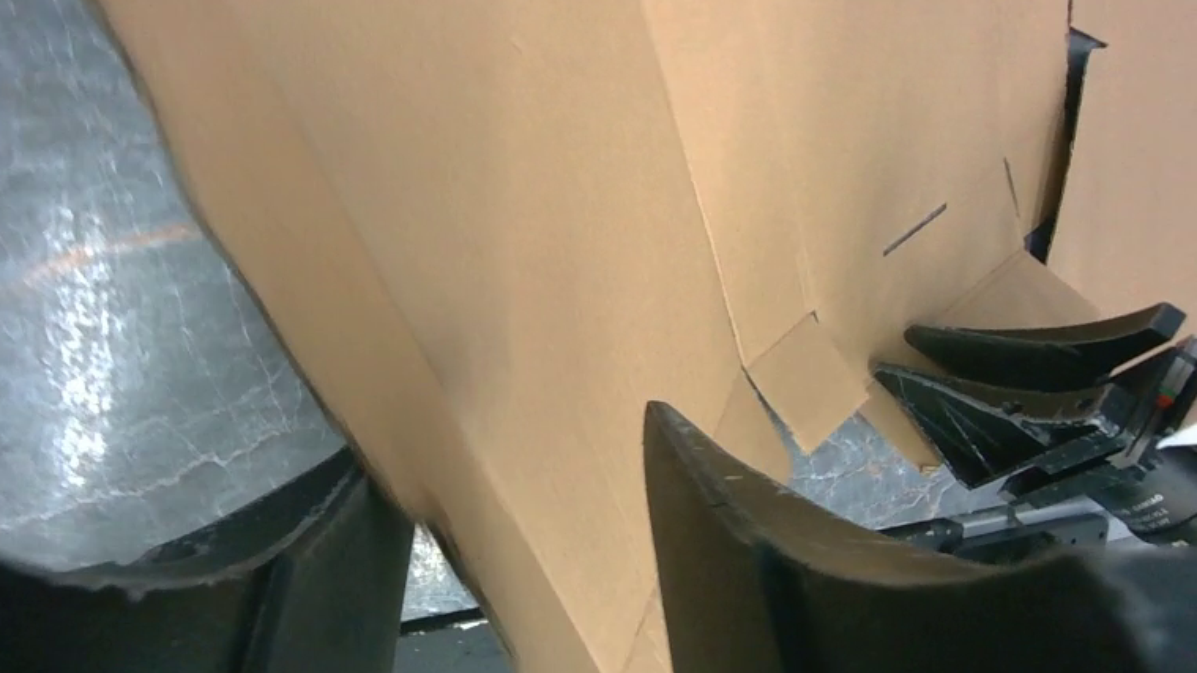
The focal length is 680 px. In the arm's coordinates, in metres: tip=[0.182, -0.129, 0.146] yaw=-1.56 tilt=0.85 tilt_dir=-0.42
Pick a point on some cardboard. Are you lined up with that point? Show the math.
Cardboard: at (600, 183)
Going straight down, the gripper lands at: (385, 341)
Offset right in the image ≈ 0.086 m
Offset up in the image ≈ 0.063 m
Image right, in the arm's axes = (cos(yaw), sin(yaw)) = (cos(-1.56), sin(-1.56)) = (0.011, -1.000)
Image up, in the arm's axes = (-sin(yaw), cos(yaw)) = (1.000, 0.011)
Move = offset right × image right + offset up × image up = 0.086 × (0.011, -1.000) + 0.063 × (1.000, 0.011) = (0.064, -0.085) m
New position = tip + move = (0.182, -0.129) + (0.064, -0.085) = (0.246, -0.214) m
Length of the move = √(0.064² + (-0.085)²) = 0.106 m
Lined up (within 0.02 m)? 0.106 ≥ 0.02, so no
